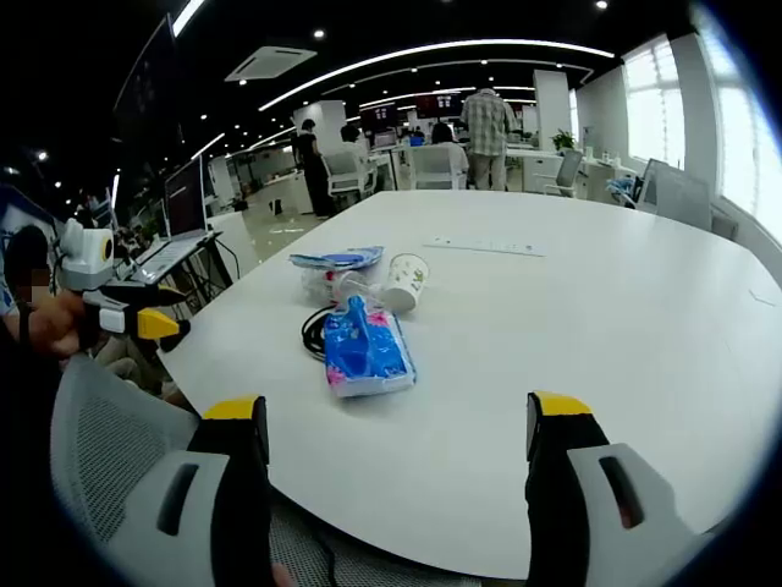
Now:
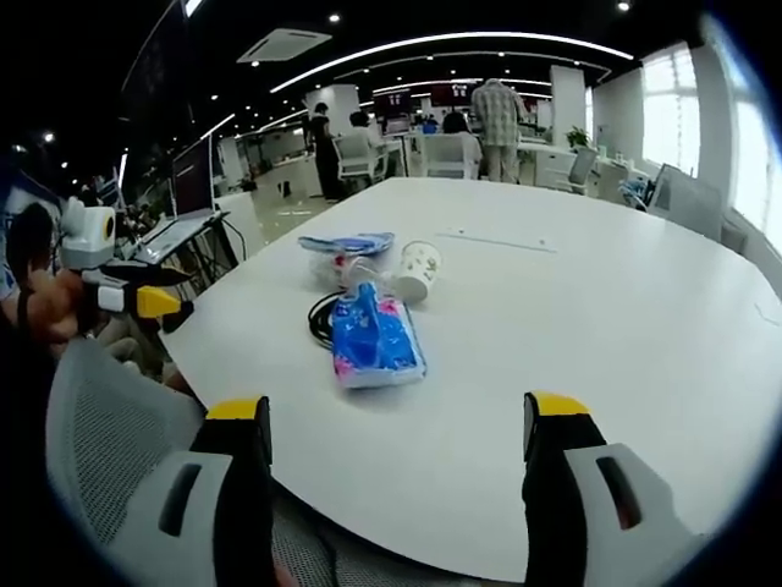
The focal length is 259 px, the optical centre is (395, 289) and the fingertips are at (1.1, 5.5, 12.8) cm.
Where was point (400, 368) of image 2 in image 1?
[390, 376]
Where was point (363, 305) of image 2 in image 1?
[353, 317]
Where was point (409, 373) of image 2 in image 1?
[400, 380]
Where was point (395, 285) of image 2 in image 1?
[384, 297]
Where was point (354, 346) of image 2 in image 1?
[346, 356]
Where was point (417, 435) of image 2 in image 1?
[410, 440]
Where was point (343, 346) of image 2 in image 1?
[335, 357]
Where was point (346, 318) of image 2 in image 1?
[337, 330]
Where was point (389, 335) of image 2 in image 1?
[378, 345]
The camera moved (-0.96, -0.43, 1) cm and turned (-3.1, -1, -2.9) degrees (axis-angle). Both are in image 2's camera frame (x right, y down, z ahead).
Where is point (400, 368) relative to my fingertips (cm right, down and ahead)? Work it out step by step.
Match in image 1: (390, 376)
Lens distortion: small
Without the rotation = (390, 376) rotated by (3.1, 1, 2.9) degrees = (391, 360)
Disparity in x = 391 - 400 = -9 px, too small to triangulate
Depth by eye ≈ 26.5 cm
Right of the camera ≈ 0.6 cm
Down from the camera ≈ 8.4 cm
Offset = (right, down, depth) - fingertips = (0.6, 8.4, 26.5) - (1.1, 5.5, 12.8) = (-0.5, 2.9, 13.7) cm
Between the fingers? no
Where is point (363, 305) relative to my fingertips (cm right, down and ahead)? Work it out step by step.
Match in image 1: (353, 317)
Lens distortion: small
Without the rotation = (353, 317) rotated by (3.1, 1, 2.9) degrees = (357, 301)
Disparity in x = 357 - 363 = -6 px, too small to triangulate
Depth by eye ≈ 33.3 cm
Right of the camera = (x - centre x) × depth / focal length = (363 - 395) × 33.3 / 259 = -4.1 cm
Down from the camera = (y - centre y) × depth / focal length = (305 - 289) × 33.3 / 259 = 2.1 cm
Offset = (right, down, depth) - fingertips = (-4.1, 2.1, 33.3) - (1.1, 5.5, 12.8) = (-5.2, -3.4, 20.5) cm
Between the fingers? no
